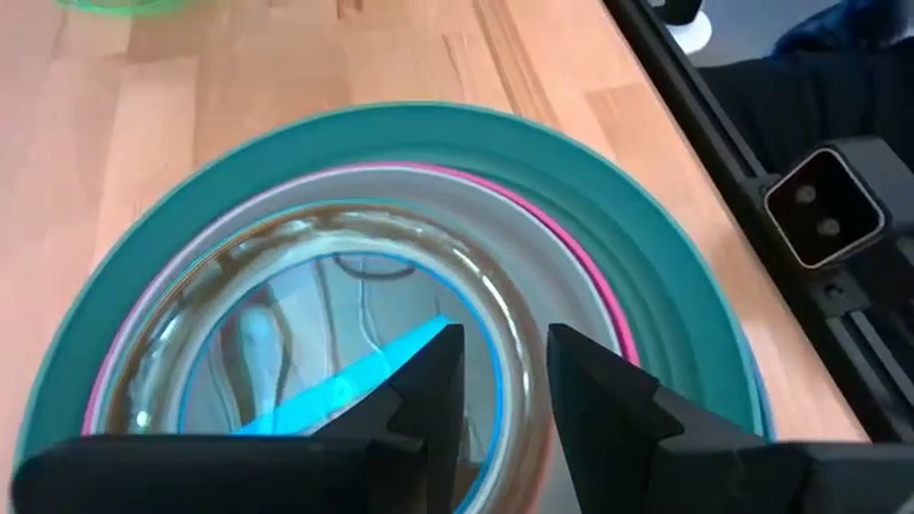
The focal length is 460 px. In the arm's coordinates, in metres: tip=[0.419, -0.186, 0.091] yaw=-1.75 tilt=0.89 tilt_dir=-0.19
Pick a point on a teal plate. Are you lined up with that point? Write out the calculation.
Teal plate: pixel (474, 140)
Going straight down, the gripper lands at: (485, 416)
Offset right in the picture ≈ -0.002 m
Offset up in the picture ≈ 0.127 m
Picture right, in the arm's axes = (cos(yaw), sin(yaw)) = (cos(-1.75), sin(-1.75)) = (-0.178, -0.984)
Picture up, in the arm's axes = (-sin(yaw), cos(yaw)) = (0.984, -0.178)
Move = offset right × picture right + offset up × picture up = -0.002 × (-0.178, -0.984) + 0.127 × (0.984, -0.178) = (0.125, -0.021) m
New position = tip + move = (0.419, -0.186) + (0.125, -0.021) = (0.544, -0.207) m
Length of the move = √(0.125² + (-0.021)²) = 0.127 m
Lined up (within 0.02 m)? 0.127 ≥ 0.02, so no
